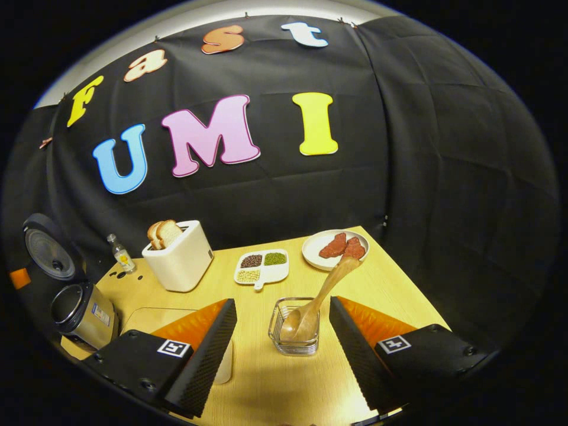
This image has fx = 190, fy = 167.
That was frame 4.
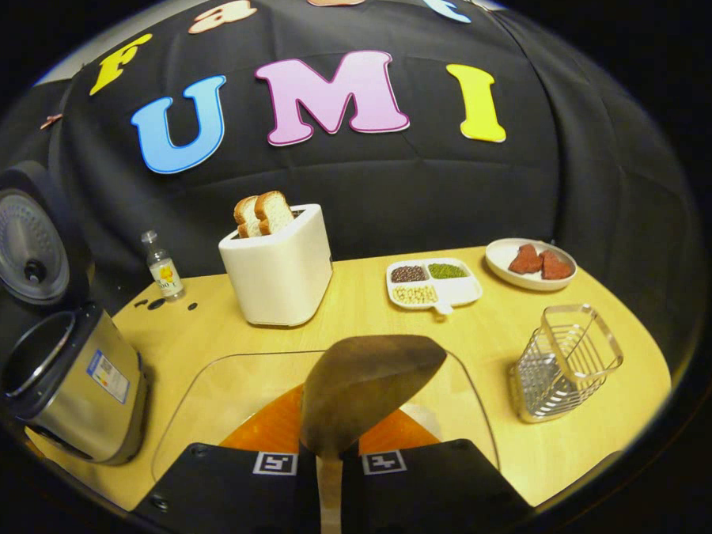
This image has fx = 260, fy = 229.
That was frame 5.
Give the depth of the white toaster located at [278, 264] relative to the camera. 12.8 inches
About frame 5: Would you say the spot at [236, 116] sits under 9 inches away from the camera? nope
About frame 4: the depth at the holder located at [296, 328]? 9.5 inches
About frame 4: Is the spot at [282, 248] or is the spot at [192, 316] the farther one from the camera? the spot at [282, 248]
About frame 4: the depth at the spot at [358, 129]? 28.1 inches
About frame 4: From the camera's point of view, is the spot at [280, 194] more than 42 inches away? nope
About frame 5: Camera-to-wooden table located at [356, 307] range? 16.4 inches
